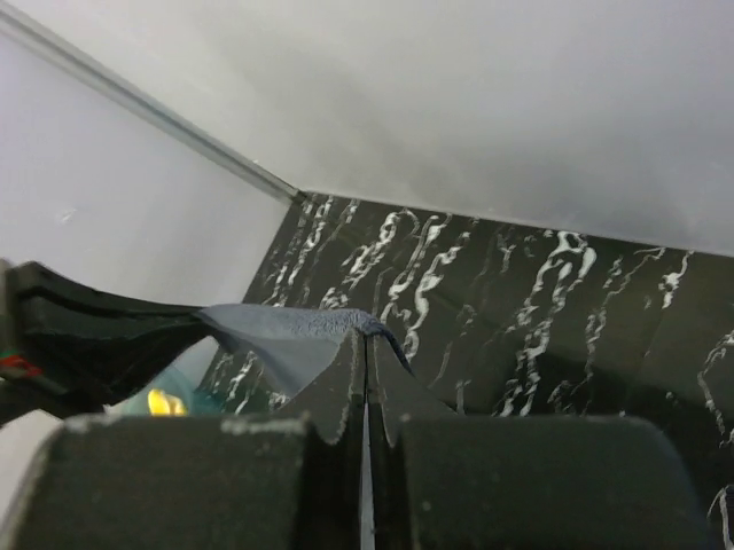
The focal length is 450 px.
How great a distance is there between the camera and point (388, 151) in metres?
0.41

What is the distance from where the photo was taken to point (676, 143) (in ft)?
0.72

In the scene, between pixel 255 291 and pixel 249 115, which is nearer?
pixel 249 115

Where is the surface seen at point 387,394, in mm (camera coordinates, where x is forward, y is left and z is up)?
(90, -3, -23)

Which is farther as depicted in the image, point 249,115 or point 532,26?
point 249,115

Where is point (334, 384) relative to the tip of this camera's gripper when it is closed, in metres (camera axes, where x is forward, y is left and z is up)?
(-0.053, 0.006, -0.003)

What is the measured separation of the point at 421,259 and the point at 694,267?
254 millimetres

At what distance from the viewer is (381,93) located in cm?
31.0

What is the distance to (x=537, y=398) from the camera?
34.8 centimetres

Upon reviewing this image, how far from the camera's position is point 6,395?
237mm

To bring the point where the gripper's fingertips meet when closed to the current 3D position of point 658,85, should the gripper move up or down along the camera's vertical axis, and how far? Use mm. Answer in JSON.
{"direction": "up", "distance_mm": 103}

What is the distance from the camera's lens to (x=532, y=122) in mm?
260

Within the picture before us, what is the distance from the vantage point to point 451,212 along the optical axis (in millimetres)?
493

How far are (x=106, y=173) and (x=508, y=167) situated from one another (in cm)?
57.3

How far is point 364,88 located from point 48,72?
1.639 ft

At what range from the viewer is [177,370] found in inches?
28.40

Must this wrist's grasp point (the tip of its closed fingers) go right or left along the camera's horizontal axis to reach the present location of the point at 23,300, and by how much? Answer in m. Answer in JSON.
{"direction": "left", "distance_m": 0.188}

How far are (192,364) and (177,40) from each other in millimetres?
508

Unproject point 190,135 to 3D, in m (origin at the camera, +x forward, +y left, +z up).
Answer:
(0.673, 0.272, 0.218)

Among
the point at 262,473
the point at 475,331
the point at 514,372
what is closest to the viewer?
the point at 262,473

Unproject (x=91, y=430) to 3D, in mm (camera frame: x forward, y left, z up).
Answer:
(34, 21, -11)

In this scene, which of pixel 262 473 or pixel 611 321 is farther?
pixel 611 321

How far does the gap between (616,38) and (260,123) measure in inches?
15.81

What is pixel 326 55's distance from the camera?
293 millimetres

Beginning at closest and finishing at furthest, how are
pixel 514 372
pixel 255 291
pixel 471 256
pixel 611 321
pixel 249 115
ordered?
pixel 611 321 → pixel 514 372 → pixel 471 256 → pixel 249 115 → pixel 255 291

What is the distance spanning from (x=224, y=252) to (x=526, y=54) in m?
0.65

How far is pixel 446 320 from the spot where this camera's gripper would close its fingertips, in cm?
30.1
